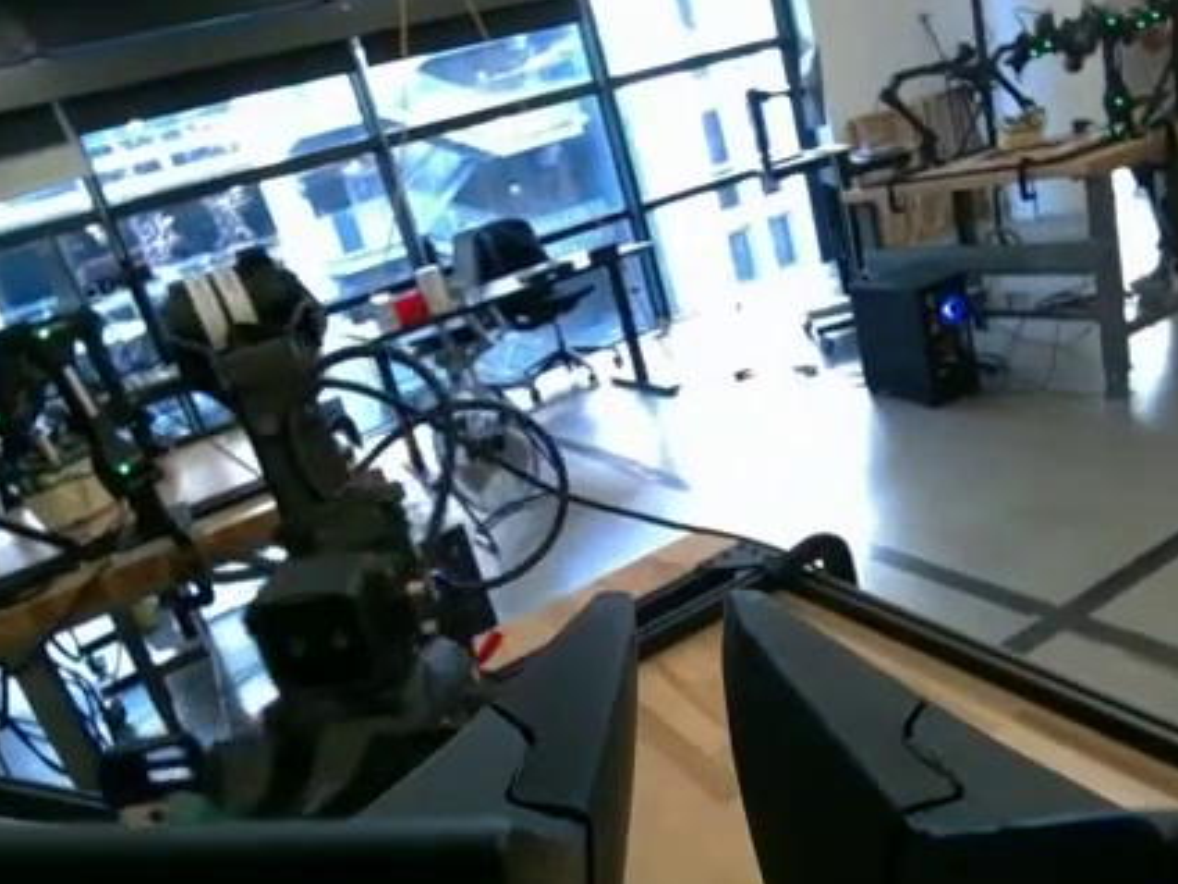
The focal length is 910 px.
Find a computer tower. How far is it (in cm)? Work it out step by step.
Location: (910, 314)
Opposite edges: (907, 282), (928, 405)
Size in pixels = sqrt((928 - 907)^2 + (405 - 282)^2) = 125 px
True size: about 48.6 cm
Distance = focal length * true size / size in pixels = 910 * 48.6 / 125 = 353.8 cm
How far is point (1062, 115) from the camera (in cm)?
350.3
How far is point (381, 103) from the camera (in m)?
4.61
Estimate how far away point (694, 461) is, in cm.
373.9
